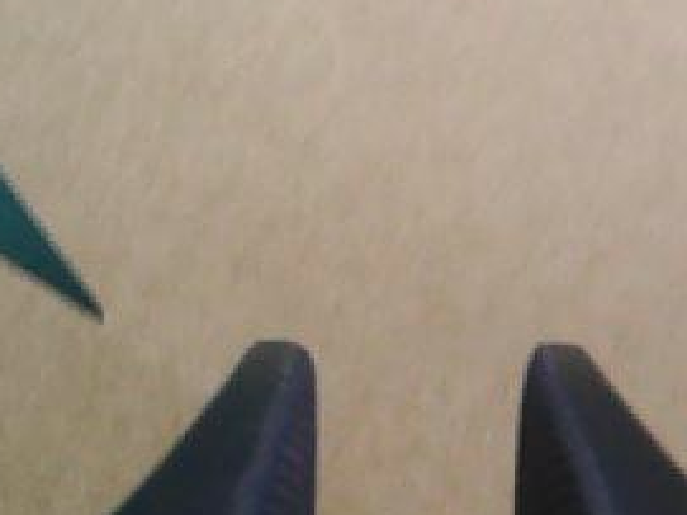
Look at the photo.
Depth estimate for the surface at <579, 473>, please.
3.7 inches
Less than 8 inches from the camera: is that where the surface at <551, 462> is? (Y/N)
Y
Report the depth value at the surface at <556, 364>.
4.6 inches
